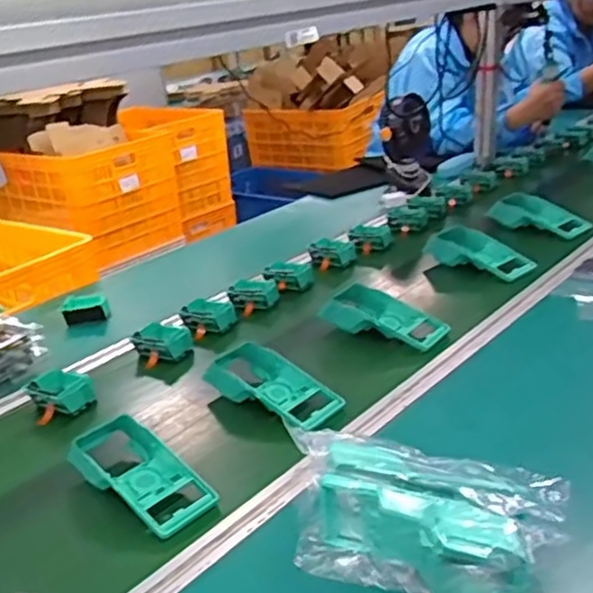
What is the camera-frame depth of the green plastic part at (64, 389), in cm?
96.9
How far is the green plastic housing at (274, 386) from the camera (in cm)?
91.2
